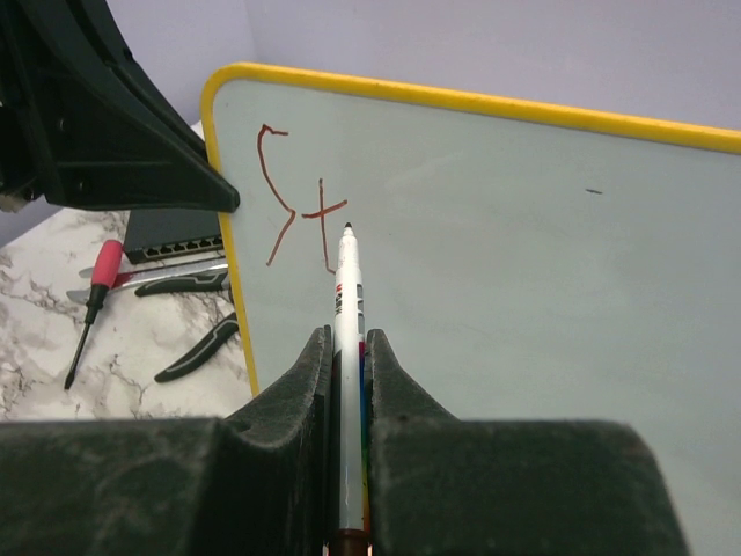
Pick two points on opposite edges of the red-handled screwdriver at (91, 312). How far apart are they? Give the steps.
Real size ≈ 16.0 cm
Endpoints: (66, 390), (115, 241)
Apparent size = √((115 - 66)² + (390 - 241)²) = 157 px
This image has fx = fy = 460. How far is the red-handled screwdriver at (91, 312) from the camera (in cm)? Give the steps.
Depth = focal length × real size / apparent size = 460 × 16.0 / 157 = 46.9 cm
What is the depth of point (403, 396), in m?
0.090
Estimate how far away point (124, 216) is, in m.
0.560
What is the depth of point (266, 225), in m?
0.241
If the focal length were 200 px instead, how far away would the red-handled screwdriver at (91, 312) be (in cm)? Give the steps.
Depth = focal length × real size / apparent size = 200 × 16.0 / 157 = 20.4 cm
